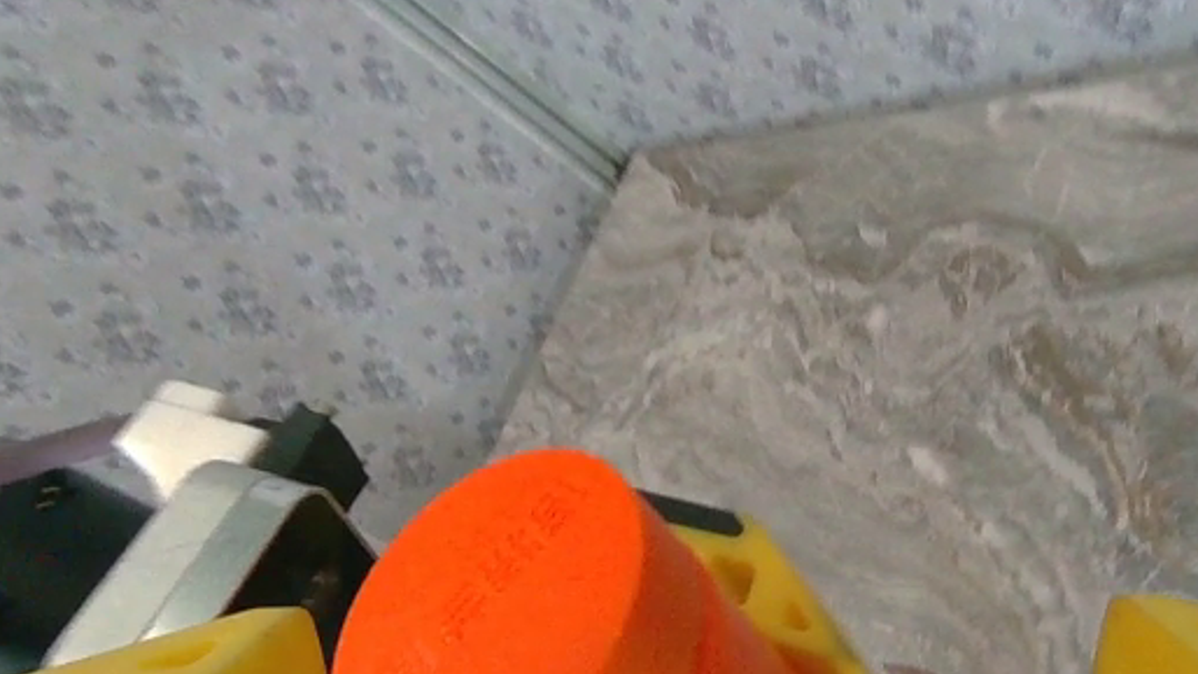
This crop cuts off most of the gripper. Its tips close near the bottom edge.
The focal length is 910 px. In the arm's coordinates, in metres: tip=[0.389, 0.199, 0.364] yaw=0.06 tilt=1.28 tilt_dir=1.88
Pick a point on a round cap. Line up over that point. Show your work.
Round cap: pixel (518, 651)
Going straight down, the gripper lands: below the picture
Offset right in the picture ≈ -0.030 m
Offset up in the picture ≈ 0.007 m
Picture right, in the arm's axes = (cos(yaw), sin(yaw)) = (cos(0.06), sin(0.06)) = (0.998, 0.060)
Picture up, in the arm's axes = (-sin(yaw), cos(yaw)) = (-0.060, 0.998)
Move = offset right * picture right + offset up * picture up = -0.030 * (0.998, 0.060) + 0.007 * (-0.060, 0.998) = (-0.030, 0.005) m
New position = tip + move = (0.389, 0.199) + (-0.030, 0.005) = (0.359, 0.204) m
Distance to move = sqrt((-0.030)^2 + 0.005^2) = 0.030 m
Lined up before moving (within 0.02 m)? 0.030 >= 0.02, so no
